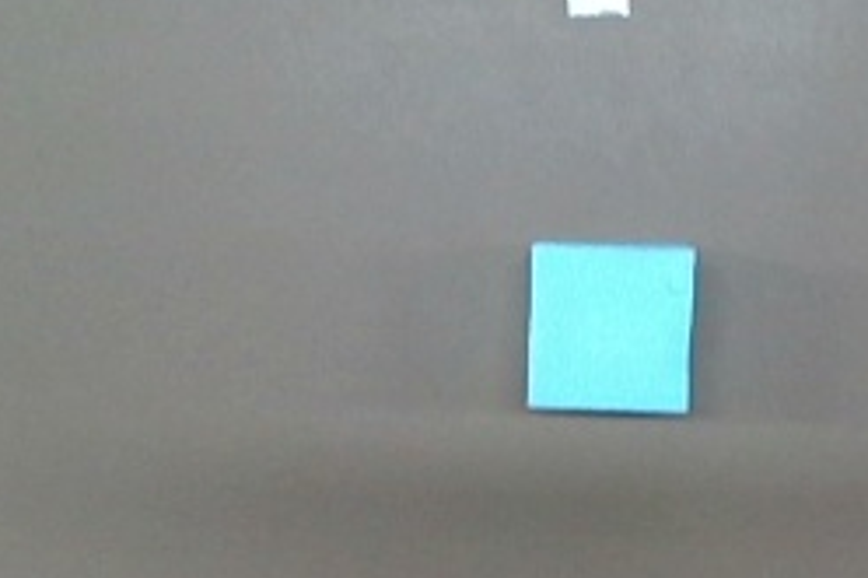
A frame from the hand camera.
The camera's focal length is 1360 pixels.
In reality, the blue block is 0.060 m wide.
